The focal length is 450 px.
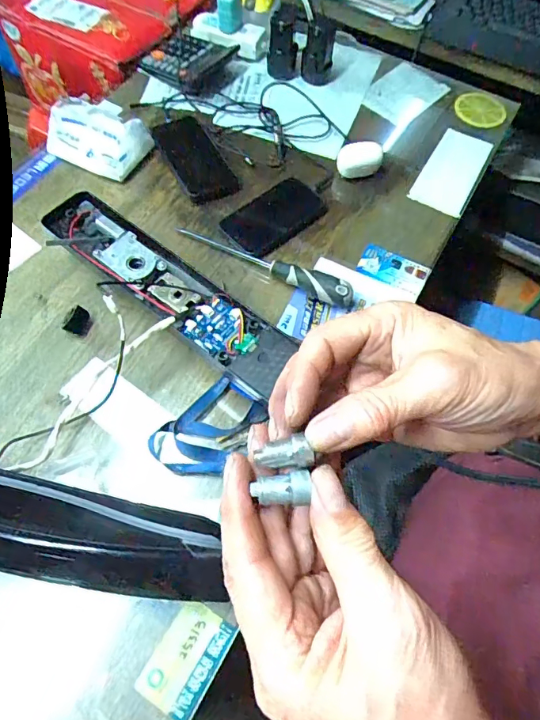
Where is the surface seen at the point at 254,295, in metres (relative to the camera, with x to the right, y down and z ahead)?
(-0.020, -0.085, 0.599)

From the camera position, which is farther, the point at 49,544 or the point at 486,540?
the point at 49,544

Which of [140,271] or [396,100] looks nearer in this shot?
[140,271]

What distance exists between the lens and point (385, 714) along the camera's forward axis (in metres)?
0.159

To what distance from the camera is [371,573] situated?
0.178 meters

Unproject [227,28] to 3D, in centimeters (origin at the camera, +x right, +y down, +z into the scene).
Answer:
(-7.6, -59.6, 81.2)

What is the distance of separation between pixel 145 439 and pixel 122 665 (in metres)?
0.210

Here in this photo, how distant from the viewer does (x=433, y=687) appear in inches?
6.47

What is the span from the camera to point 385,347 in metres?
0.231

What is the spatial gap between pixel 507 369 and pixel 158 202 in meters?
0.574

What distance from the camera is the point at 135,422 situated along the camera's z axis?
0.513 m

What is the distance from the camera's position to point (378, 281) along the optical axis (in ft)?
1.978

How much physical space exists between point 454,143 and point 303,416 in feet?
2.351

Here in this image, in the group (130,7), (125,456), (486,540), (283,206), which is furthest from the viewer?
(130,7)

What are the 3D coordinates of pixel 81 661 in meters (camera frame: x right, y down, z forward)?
(-0.171, 0.273, 0.411)

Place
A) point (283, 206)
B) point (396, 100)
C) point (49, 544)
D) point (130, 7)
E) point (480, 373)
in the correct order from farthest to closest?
1. point (130, 7)
2. point (396, 100)
3. point (283, 206)
4. point (49, 544)
5. point (480, 373)

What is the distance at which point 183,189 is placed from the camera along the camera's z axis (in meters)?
0.661

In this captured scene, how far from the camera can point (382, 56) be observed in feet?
2.682

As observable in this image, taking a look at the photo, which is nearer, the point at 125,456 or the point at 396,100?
the point at 125,456

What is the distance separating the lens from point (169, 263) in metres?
0.538

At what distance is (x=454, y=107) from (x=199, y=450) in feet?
2.353

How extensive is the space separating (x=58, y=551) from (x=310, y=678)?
289 mm

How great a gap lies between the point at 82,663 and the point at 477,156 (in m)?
0.872
